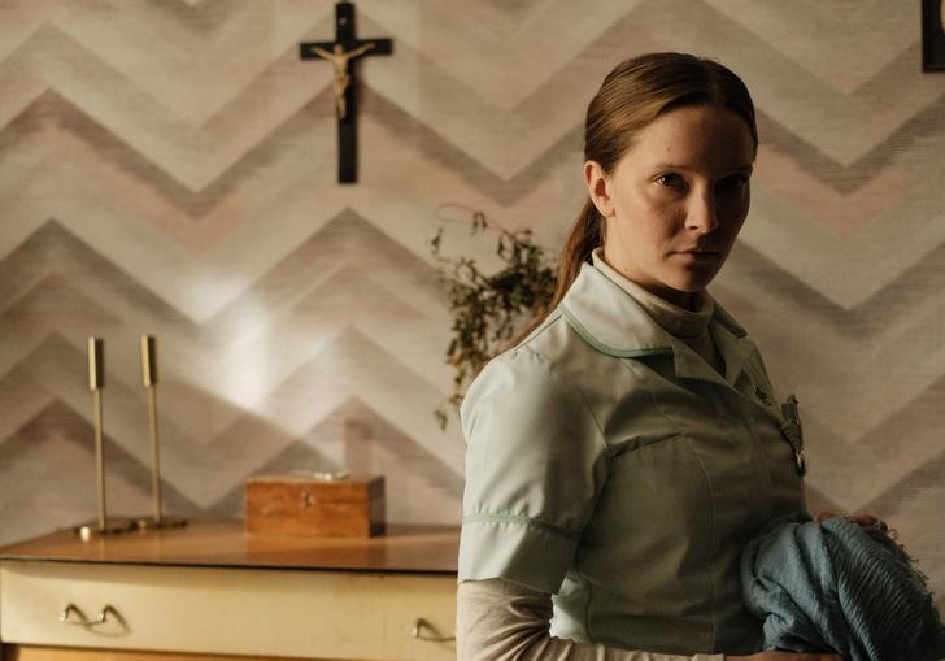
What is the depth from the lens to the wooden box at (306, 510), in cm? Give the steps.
Edges: (244, 506), (385, 506)
Real size across the view ≈ 31.9 cm
Size in the image = 385 - 244 = 141 px
Focal length ≈ 1160 px
Distance = focal length * real size / size in the image = 1160 * 31.9 / 141 = 262.4 cm
